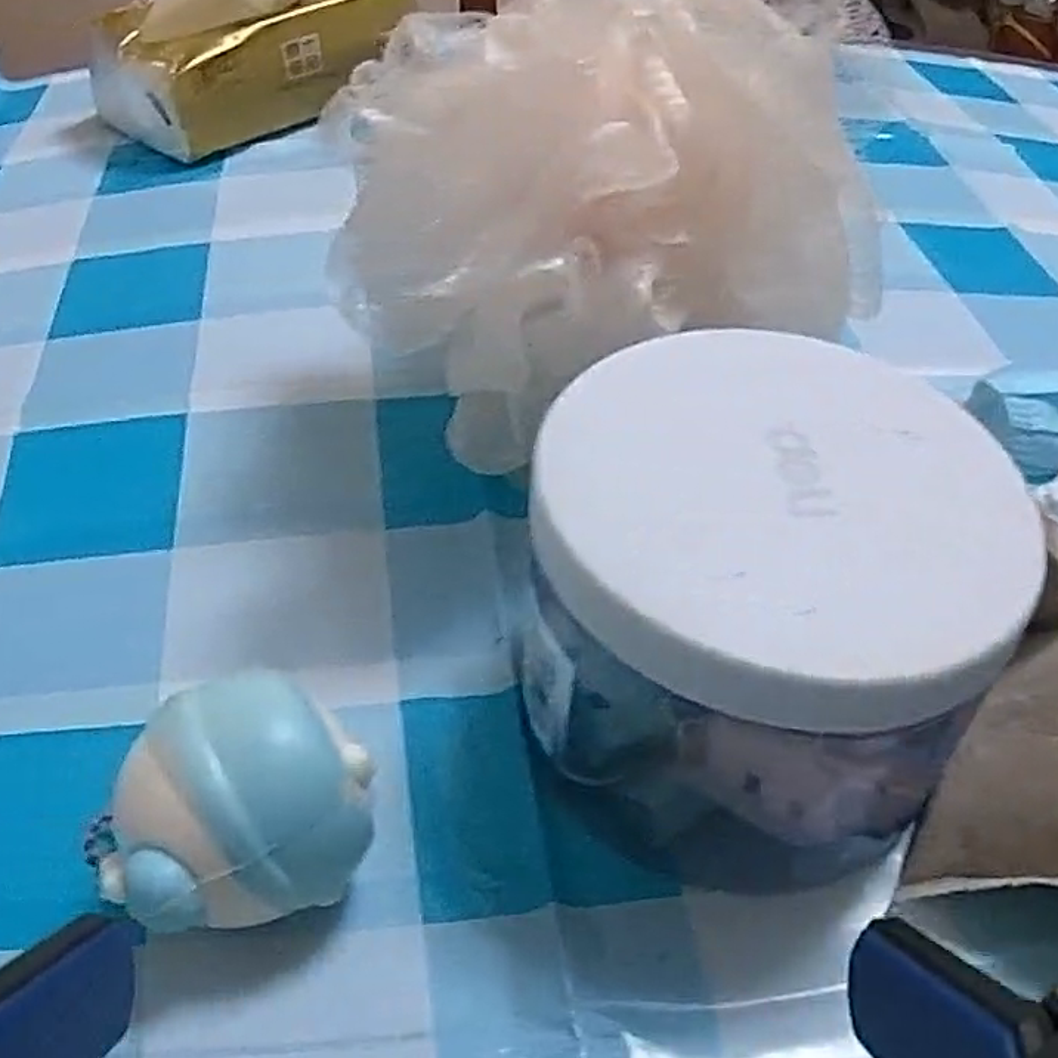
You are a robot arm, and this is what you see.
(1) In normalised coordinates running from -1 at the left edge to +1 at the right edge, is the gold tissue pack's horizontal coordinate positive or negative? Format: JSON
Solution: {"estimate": "negative"}
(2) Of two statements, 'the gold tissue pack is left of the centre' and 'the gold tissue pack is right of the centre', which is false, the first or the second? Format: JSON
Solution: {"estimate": "the second"}
